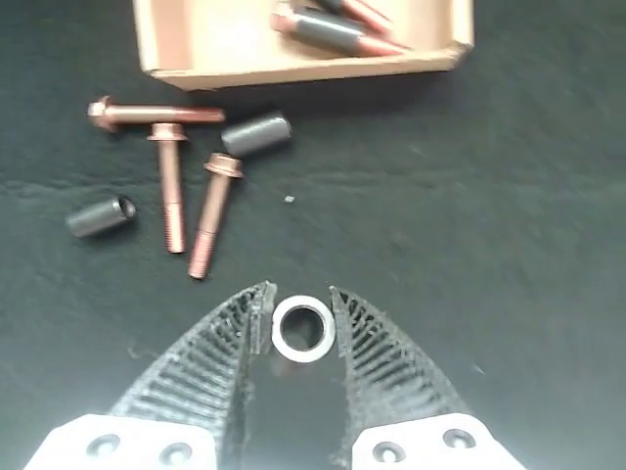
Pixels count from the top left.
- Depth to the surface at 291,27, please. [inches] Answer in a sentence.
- The camera's distance to the surface at 291,27 comes out to 9.4 inches.
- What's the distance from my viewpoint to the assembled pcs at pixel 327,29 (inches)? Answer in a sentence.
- The assembled pcs at pixel 327,29 appear at a camera distance of 9.2 inches.
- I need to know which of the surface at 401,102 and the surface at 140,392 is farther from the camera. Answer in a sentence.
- Between the surface at 401,102 and the surface at 140,392, the more distant from the lens is the surface at 401,102.
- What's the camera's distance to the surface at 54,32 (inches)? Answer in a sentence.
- From the viewpoint of this photo, the surface at 54,32 is 10.9 inches away.
